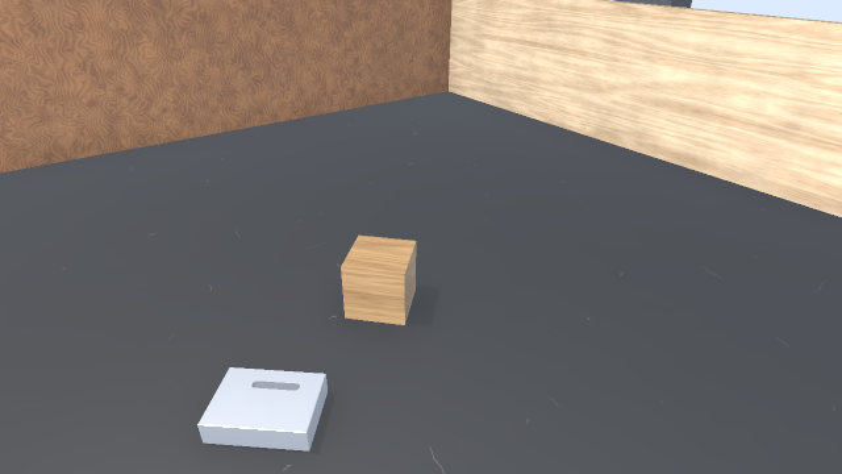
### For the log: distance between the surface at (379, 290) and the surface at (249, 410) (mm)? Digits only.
134

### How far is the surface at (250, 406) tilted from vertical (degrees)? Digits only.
90

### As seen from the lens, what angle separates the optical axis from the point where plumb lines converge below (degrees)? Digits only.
60

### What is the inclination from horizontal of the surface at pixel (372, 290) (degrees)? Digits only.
90

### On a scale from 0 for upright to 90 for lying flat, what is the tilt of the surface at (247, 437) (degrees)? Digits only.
0

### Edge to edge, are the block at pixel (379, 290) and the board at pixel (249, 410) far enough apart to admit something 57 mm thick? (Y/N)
Y

